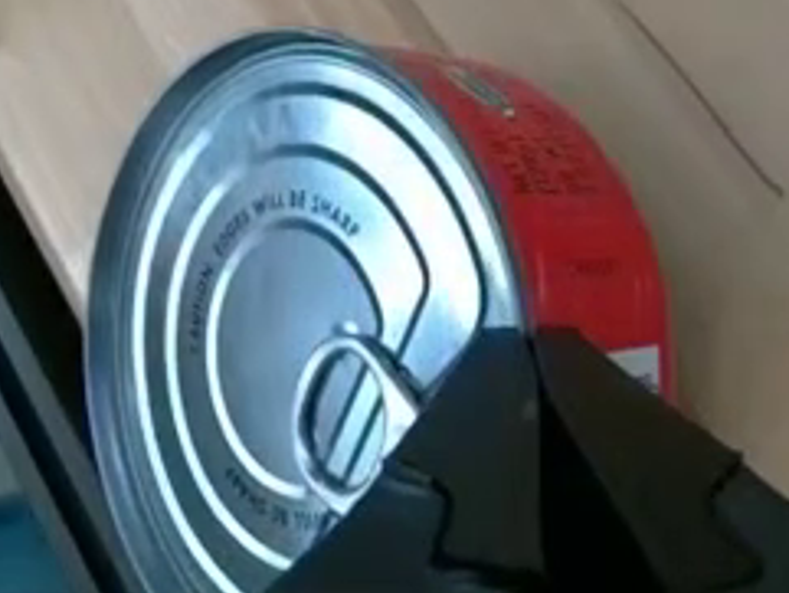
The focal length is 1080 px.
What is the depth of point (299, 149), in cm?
13.7
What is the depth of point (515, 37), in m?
0.17
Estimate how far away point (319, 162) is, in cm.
13.5
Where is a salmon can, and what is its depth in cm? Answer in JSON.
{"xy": [371, 208], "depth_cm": 13.0}
